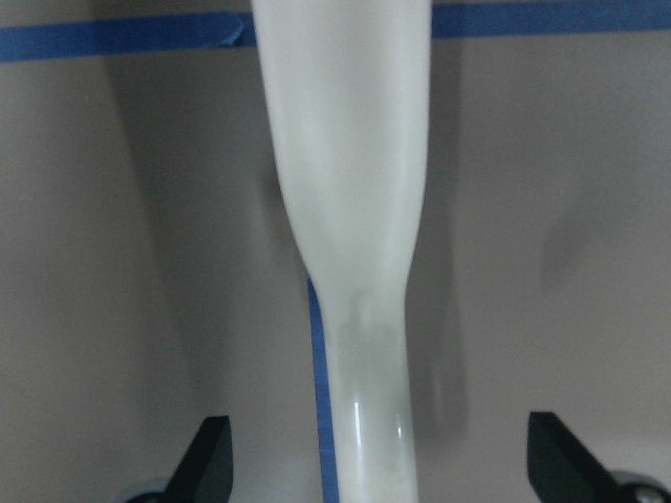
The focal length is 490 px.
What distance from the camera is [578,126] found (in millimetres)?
167

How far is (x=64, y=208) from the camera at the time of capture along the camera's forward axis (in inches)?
6.84

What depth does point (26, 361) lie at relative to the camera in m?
0.202

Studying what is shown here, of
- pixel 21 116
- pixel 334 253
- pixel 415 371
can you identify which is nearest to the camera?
pixel 334 253

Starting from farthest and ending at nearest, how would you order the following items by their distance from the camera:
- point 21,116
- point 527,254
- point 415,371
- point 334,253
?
point 415,371
point 527,254
point 21,116
point 334,253

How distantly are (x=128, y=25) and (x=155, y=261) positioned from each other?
0.081m

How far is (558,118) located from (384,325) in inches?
3.63

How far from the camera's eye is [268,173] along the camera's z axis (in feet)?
0.560

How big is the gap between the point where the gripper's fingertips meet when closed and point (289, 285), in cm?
6.3

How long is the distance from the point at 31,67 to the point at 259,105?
0.236 ft

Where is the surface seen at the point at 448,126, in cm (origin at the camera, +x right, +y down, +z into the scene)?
(3.7, -4.3, 16.6)

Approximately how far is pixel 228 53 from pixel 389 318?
10.0 centimetres

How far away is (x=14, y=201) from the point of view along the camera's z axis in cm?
17.2

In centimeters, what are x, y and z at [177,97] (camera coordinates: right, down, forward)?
(-5.2, -5.1, 15.8)

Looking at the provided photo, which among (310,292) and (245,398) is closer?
(310,292)

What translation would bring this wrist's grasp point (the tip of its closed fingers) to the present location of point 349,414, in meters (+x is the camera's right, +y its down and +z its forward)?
(-0.008, 0.004, 0.026)

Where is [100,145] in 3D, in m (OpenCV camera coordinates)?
(-0.081, -0.037, 0.164)

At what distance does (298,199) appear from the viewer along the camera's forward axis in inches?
5.15

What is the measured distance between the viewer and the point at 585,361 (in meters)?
0.213

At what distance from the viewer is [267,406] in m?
0.217

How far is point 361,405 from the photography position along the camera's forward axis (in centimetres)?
18.3

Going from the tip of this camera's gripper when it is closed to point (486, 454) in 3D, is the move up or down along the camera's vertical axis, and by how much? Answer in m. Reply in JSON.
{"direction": "down", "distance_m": 0.040}

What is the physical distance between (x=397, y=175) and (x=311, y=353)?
0.105 meters

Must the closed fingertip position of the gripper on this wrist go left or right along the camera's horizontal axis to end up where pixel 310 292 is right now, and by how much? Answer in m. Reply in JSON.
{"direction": "left", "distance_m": 0.023}

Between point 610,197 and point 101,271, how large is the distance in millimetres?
193

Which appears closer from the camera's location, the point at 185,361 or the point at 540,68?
the point at 540,68
